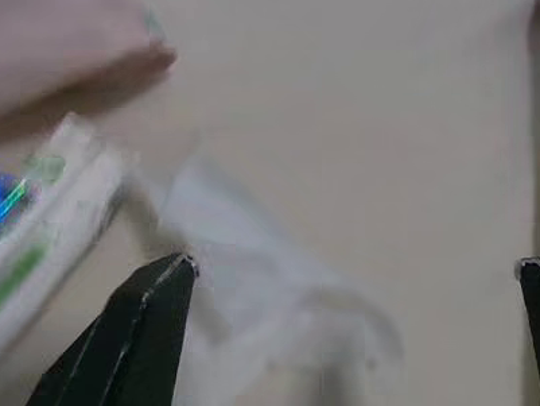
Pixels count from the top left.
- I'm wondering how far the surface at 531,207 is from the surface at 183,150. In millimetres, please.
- 168 millimetres
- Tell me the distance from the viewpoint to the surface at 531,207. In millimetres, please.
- 258 millimetres
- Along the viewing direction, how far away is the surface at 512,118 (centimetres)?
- 28.6 centimetres
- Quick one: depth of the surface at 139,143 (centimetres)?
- 21.7 centimetres
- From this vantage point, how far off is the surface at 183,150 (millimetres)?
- 222 millimetres
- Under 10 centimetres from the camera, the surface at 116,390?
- yes
